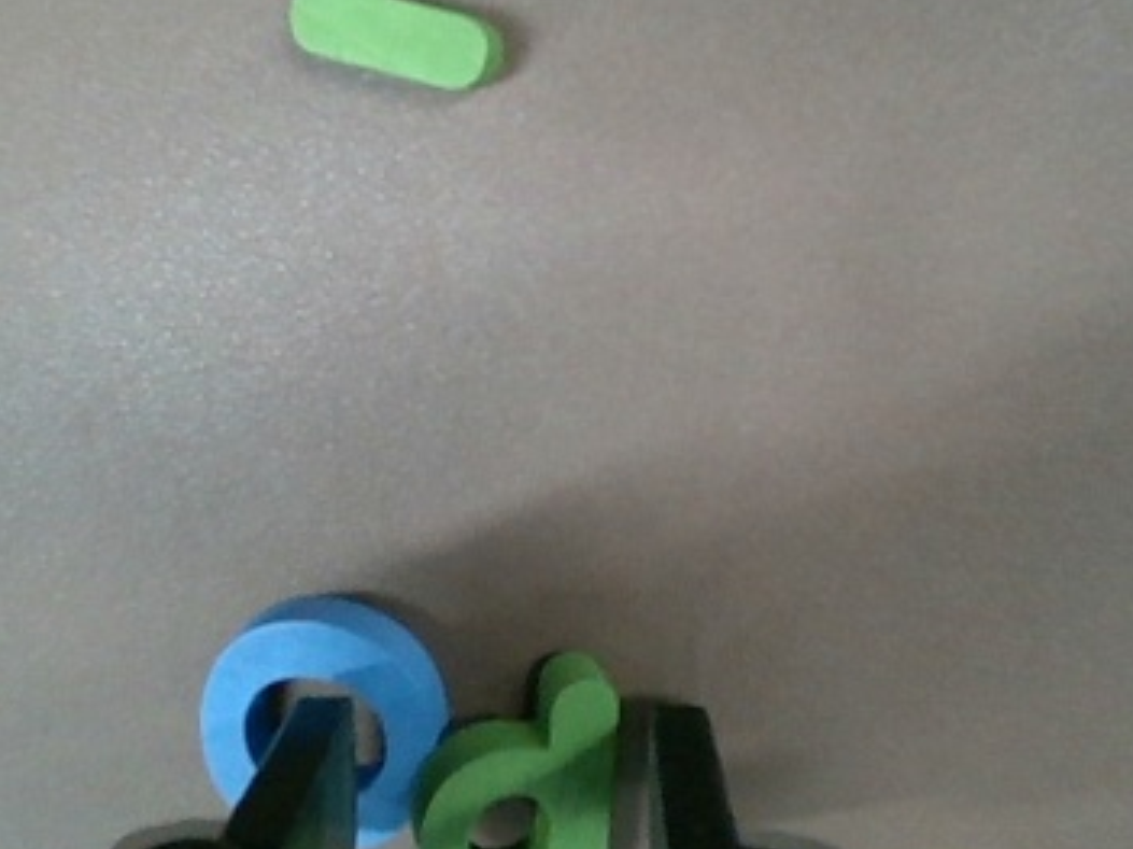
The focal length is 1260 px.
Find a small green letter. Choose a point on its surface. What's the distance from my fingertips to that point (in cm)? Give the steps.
Where the fingertips would meet: pixel (496, 810), depth: about 16.4 cm
Small green letter: pixel (553, 760), depth: about 15.4 cm
Ahead = object depth - fingertip depth = 15.4 - 16.4 = -1.0 cm
Right of the fingertips: about 0.8 cm
Down from the fingertips: about -1.0 cm
Straight-line distance = sqrt(ahead^2 + right^2 + down^2) = sqrt((-1.0)^2 + 0.8^2 + (-1.0)^2) = 1.6 cm
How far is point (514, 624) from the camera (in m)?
0.160
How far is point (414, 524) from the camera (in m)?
0.160
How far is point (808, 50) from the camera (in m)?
0.142
